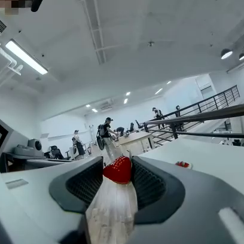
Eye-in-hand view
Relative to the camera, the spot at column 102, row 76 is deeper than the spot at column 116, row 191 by 1.22 meters.
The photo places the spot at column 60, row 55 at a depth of 1.84 meters.
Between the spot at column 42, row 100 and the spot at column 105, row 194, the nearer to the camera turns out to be the spot at column 105, row 194.
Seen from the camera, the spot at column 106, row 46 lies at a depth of 2.19 meters.
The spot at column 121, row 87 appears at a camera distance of 2.92 meters.
